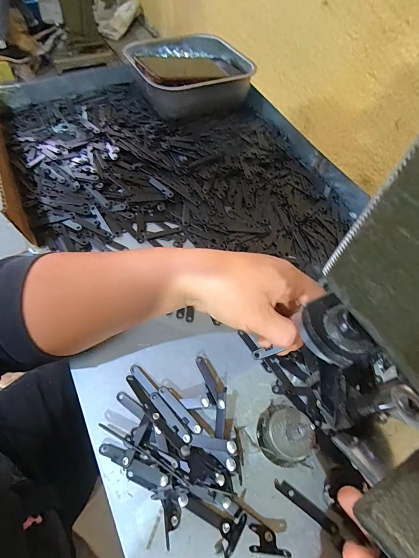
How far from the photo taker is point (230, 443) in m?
0.248

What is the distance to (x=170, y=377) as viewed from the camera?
289mm

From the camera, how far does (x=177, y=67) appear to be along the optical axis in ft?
1.650

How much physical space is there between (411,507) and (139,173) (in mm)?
419

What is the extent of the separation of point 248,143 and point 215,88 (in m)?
0.096

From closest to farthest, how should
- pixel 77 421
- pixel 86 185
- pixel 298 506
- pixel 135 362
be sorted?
pixel 298 506, pixel 135 362, pixel 86 185, pixel 77 421

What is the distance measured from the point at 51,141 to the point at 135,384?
37.7cm

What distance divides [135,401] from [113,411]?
0.068 ft

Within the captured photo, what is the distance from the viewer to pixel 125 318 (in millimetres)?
253

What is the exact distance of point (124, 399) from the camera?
27.7 centimetres

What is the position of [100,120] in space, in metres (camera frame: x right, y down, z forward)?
(-0.170, -0.249, 0.476)

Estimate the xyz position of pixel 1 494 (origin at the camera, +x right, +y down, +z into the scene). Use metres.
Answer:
(-0.193, 0.201, 0.283)

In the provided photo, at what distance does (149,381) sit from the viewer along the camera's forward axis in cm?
28.6

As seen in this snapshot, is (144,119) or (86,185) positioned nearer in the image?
(86,185)

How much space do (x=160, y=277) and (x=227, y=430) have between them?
0.489ft

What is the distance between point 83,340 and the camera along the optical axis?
0.259 metres

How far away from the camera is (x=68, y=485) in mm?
415

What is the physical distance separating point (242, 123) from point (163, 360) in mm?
379

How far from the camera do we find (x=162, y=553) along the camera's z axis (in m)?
0.222

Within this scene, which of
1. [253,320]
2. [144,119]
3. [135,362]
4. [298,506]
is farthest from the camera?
[144,119]

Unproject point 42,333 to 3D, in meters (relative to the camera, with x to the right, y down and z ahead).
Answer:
(-0.135, 0.044, 0.246)

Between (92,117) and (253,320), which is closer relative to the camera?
(253,320)

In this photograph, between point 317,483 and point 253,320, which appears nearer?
point 253,320
